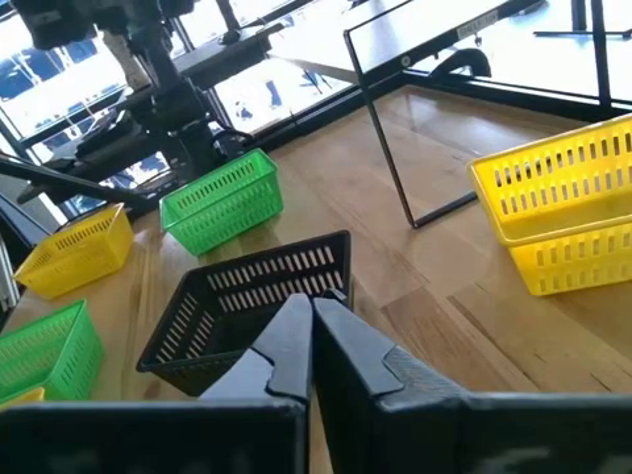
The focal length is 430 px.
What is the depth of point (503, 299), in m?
0.281
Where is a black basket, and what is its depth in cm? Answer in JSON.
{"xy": [229, 296], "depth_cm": 38.4}
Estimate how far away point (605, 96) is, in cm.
37.8
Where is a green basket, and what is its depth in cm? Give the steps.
Pixel: (229, 199)
Edges: (170, 232), (276, 176)
Span in the image = sqrt((276 - 170)^2 + (232 - 176)^2) = 120 px
True span ≈ 14.2 cm
Distance from the camera = focal length * true span / span in the image = 430 * 14.2 / 120 = 50.9 cm
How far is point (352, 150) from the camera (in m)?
0.607
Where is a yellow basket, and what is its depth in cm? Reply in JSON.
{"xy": [581, 191], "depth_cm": 32.0}
